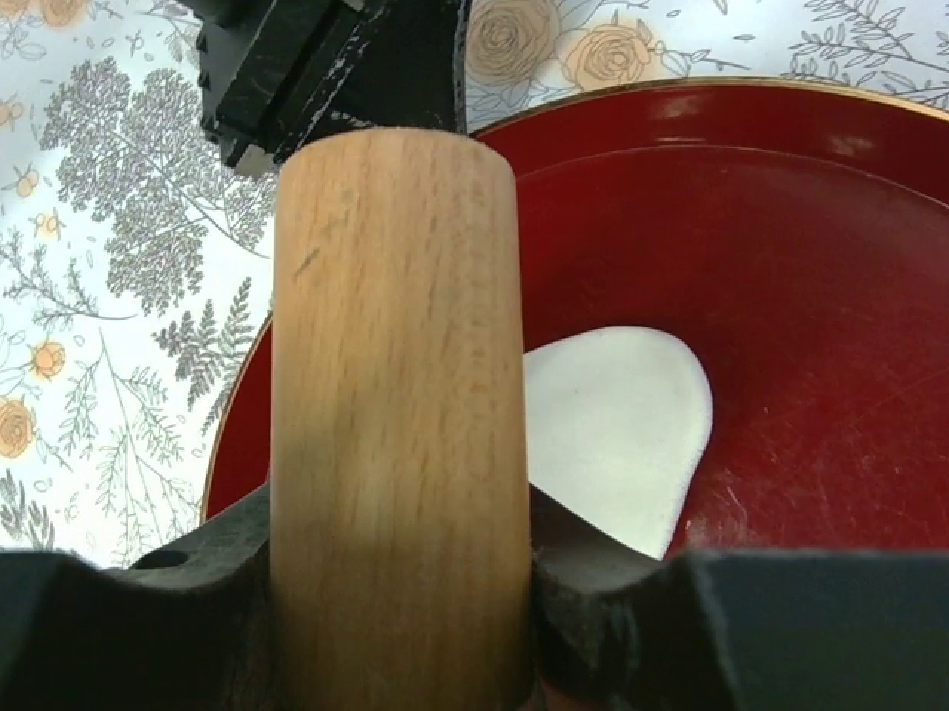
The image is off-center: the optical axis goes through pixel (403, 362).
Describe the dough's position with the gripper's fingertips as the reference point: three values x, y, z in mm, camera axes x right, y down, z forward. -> (68, -9, 53)
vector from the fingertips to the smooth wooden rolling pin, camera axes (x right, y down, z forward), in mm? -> (0, -4, -71)
